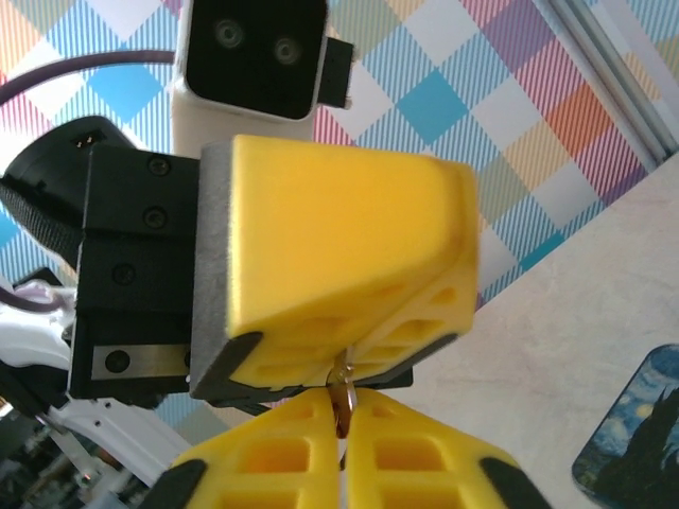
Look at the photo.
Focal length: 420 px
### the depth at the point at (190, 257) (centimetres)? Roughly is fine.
The point at (190, 257) sits about 12 cm away.

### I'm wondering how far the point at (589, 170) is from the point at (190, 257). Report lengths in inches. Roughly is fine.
~30 in

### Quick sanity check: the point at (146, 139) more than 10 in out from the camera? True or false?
true

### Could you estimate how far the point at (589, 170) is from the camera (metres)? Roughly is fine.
The depth is 0.70 m.

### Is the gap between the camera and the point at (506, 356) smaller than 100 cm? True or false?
true

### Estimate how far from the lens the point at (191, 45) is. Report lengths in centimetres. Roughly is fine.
12 cm or so.

